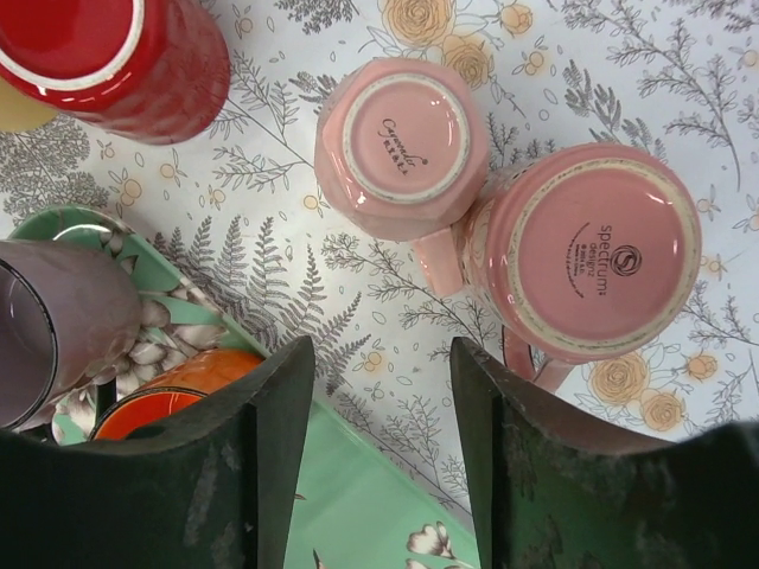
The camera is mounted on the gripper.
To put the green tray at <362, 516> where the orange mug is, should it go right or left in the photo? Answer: left
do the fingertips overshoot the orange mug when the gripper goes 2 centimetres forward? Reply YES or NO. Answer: NO
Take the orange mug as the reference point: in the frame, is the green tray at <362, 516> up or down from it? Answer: down
